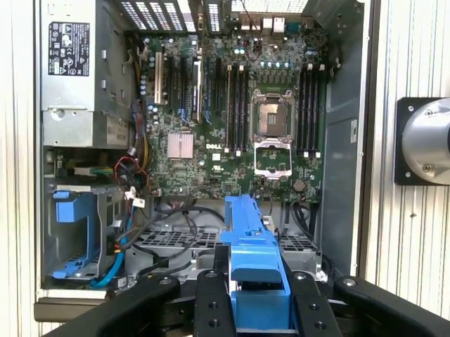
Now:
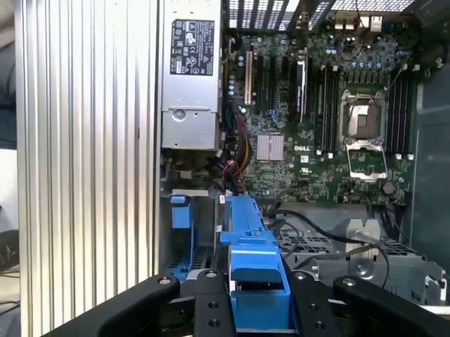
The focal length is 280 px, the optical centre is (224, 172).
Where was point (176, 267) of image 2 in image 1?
[73, 261]
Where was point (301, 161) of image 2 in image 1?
[213, 159]
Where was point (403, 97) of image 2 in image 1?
[313, 96]
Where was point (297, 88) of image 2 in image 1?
[193, 87]
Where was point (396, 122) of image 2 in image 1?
[306, 120]
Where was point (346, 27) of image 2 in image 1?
[253, 27]
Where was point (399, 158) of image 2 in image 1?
[306, 156]
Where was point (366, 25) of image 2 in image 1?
[269, 26]
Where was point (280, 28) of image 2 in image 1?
[188, 29]
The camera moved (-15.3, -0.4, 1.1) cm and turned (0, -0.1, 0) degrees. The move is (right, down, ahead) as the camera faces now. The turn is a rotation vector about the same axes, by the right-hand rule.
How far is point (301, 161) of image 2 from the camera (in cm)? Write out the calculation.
In image 1: (213, 159)
Lens distortion: small
Without the rotation = (213, 159) rotated by (0, 0.1, 0) degrees = (213, 159)
Disparity in x = 213 - 301 = -88 px
Pixels from centre = 213 - 224 = -11 px
Depth = (focal length * move right - pixels from centre * move ahead) / disparity = (280 * (-15.3) - (-11) * 1.1) / (-88) = (-4284 - (-12.1)) / (-88) = -4271.9 / (-88) = 48.5 cm
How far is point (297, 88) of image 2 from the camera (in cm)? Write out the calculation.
In image 1: (193, 87)
Lens distortion: small
Without the rotation = (193, 87) rotated by (0, 0.1, 0) degrees = (193, 87)
Disparity in x = 193 - 297 = -104 px
Pixels from centre = 193 - 224 = -31 px
Depth = (focal length * move right - pixels from centre * move ahead) / disparity = (280 * (-15.3) - (-31) * 1.1) / (-104) = (-4284 - (-34.1)) / (-104) = -4249.9 / (-104) = 40.9 cm
